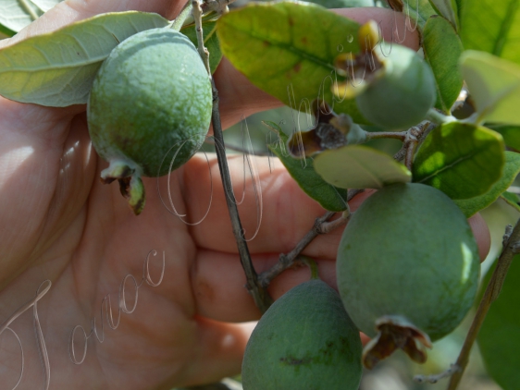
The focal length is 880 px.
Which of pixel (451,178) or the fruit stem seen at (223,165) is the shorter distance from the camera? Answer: pixel (451,178)
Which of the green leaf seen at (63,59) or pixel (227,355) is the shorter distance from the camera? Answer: the green leaf seen at (63,59)
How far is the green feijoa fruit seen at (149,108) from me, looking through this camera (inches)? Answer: roughly 8.1 in
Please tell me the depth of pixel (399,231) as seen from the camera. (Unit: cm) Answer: roughly 18.8 cm
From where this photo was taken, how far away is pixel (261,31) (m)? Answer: roughly 0.195 m
